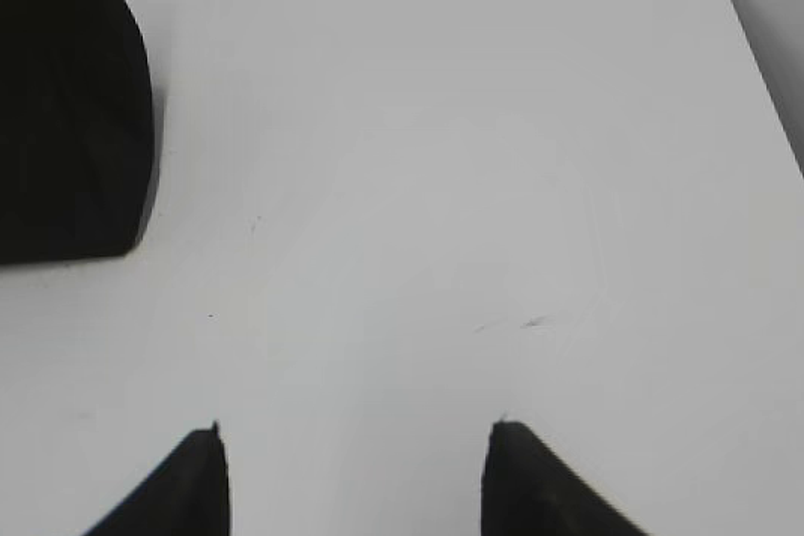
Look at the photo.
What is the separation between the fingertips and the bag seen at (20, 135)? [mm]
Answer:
311 mm.
